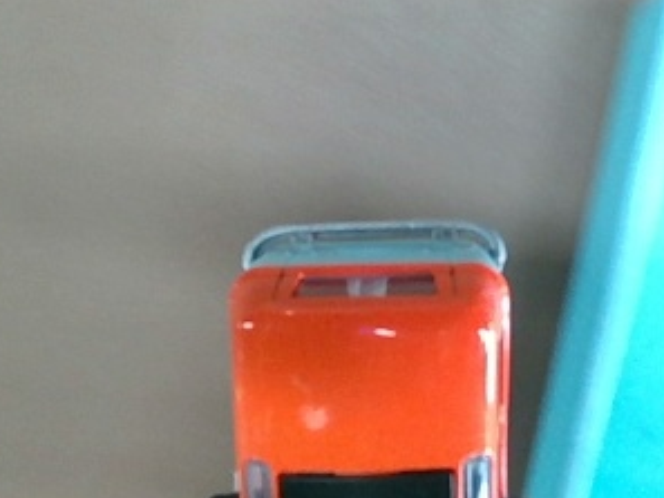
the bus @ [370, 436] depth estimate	14 cm
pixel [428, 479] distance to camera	14 cm
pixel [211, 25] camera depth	32 cm
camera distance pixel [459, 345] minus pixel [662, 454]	-19 cm
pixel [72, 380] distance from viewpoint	35 cm
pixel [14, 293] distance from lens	35 cm
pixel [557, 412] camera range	29 cm
